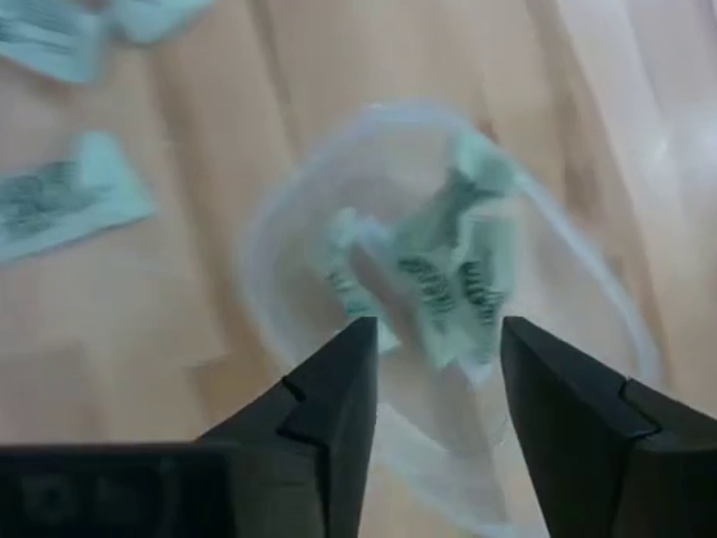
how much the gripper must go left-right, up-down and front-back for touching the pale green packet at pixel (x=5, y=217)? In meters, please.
left 0.139 m, then up 0.012 m, then forward 0.059 m
